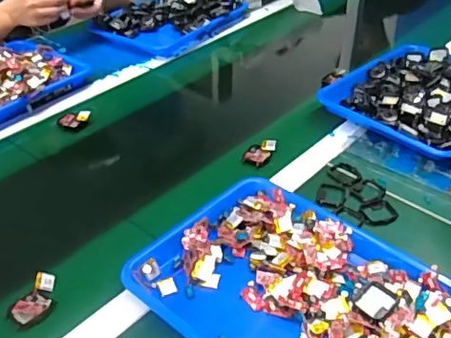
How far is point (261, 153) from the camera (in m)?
0.815
